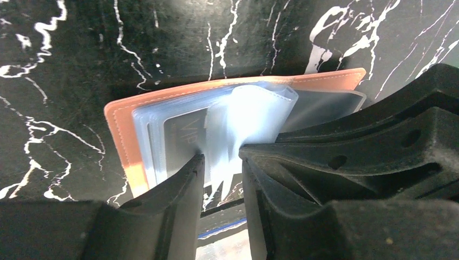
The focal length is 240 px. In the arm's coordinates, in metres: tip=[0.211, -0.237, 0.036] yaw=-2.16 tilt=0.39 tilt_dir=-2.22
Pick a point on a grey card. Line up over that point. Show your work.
Grey card: at (181, 138)
Spot straight below the gripper: (215, 147)
Error right in the picture: about -0.020 m
Error up in the picture: about 0.019 m
Picture right, in the arm's axes = (cos(yaw), sin(yaw)) = (cos(-2.16), sin(-2.16)) = (-0.556, -0.831)
Picture up, in the arm's axes = (-sin(yaw), cos(yaw)) = (0.831, -0.556)
Move = error right * picture right + error up * picture up = -0.020 * (-0.556, -0.831) + 0.019 * (0.831, -0.556) = (0.027, 0.006) m
Target = tip + move = (0.211, -0.237) + (0.027, 0.006) = (0.238, -0.231) m
Length of the move = sqrt(0.027^2 + 0.006^2) = 0.028 m
Lined up to begin with (within 0.02 m)? 0.028 >= 0.02, so no
